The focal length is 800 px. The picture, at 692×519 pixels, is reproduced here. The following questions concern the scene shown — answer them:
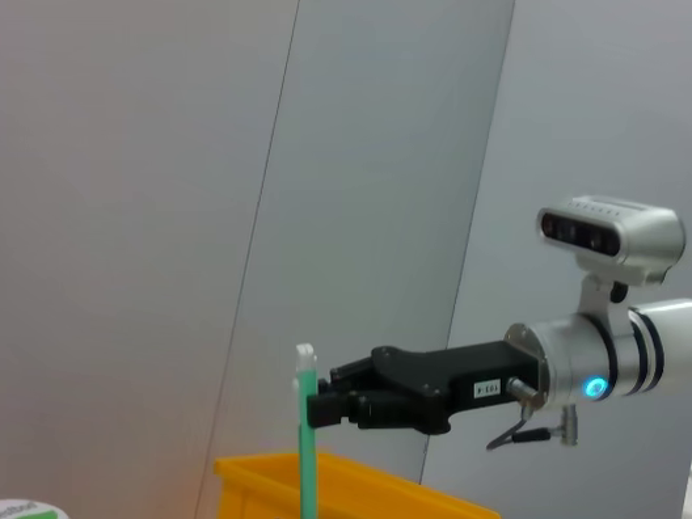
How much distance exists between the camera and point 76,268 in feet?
1.760

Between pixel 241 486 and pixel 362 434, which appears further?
pixel 362 434

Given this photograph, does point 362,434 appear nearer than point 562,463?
Yes

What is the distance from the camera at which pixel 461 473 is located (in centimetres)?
106.6

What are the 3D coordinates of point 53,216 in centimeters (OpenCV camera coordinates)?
(-18.9, -2.7, 51.5)

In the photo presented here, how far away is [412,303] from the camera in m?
0.969

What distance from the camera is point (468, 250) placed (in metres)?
1.085

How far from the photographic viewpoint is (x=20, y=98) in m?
0.484

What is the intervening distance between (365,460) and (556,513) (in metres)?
0.332

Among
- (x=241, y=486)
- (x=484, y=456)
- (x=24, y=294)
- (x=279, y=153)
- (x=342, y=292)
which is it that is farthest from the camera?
(x=484, y=456)

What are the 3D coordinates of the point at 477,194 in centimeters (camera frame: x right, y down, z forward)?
(17.9, -8.8, 109.0)

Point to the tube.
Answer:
(306, 448)

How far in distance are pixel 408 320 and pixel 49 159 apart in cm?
54.6

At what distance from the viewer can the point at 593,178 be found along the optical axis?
3.580 ft

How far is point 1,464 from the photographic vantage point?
0.511m

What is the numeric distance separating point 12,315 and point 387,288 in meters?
0.482

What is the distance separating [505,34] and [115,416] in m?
0.759

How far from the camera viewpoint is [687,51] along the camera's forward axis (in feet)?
3.627
